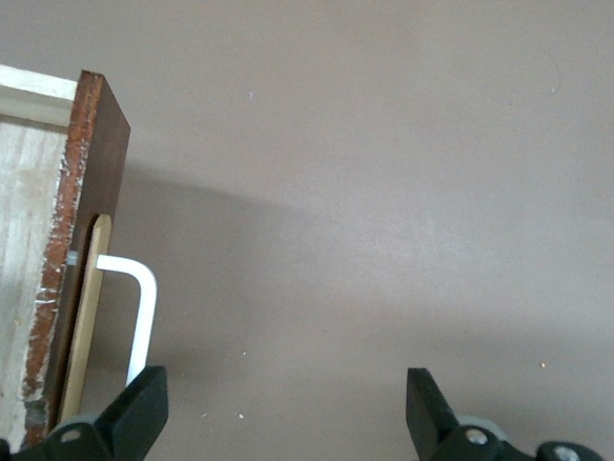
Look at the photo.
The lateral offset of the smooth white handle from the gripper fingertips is 8cm to the left.
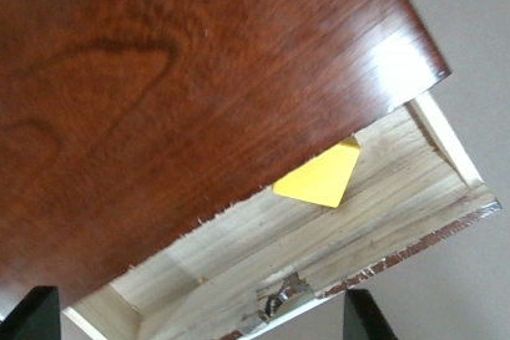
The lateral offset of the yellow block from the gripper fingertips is 7cm to the right.
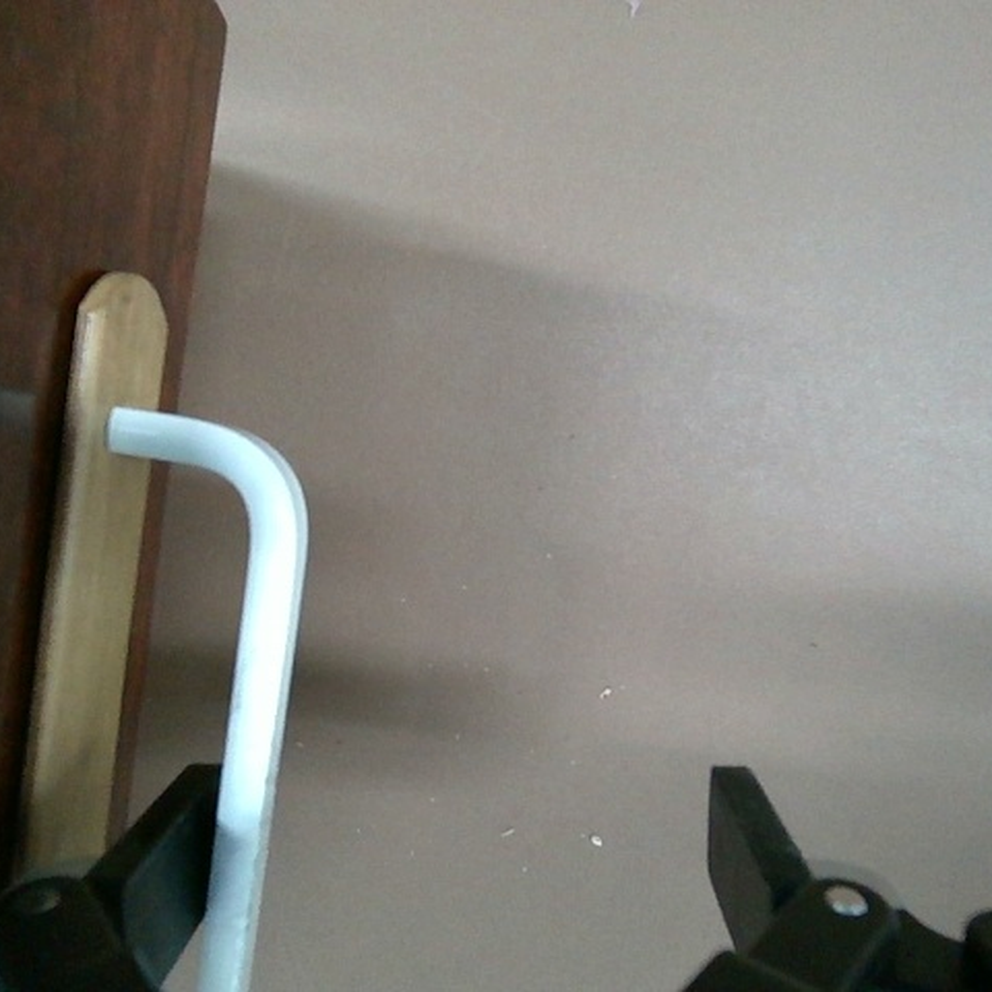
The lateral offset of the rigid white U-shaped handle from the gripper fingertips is 4cm to the left.
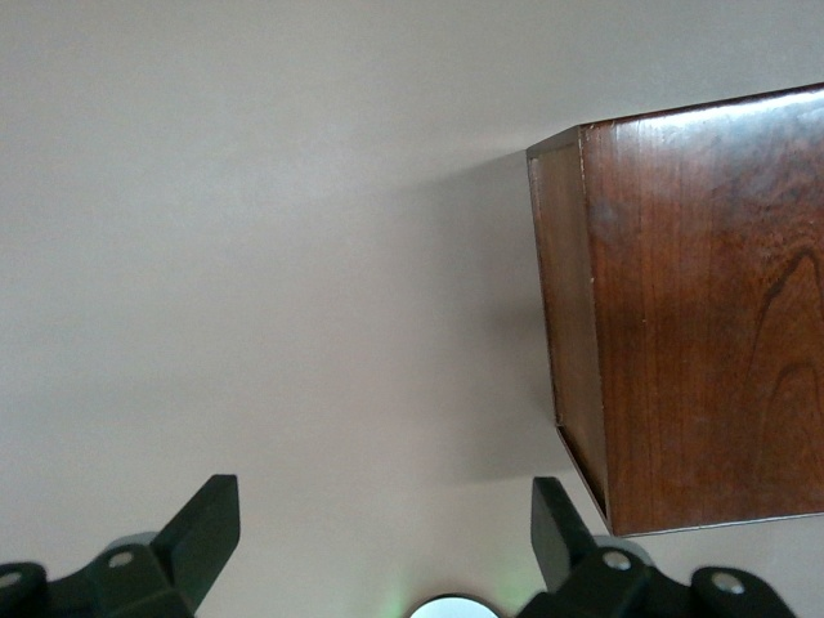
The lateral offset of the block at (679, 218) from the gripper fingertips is 20cm to the right.
